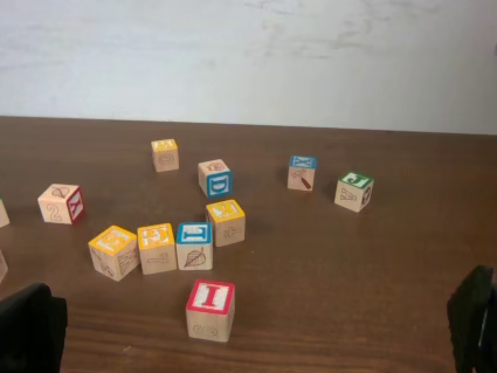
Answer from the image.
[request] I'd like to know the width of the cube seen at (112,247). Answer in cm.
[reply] Maybe 4.7 centimeters.
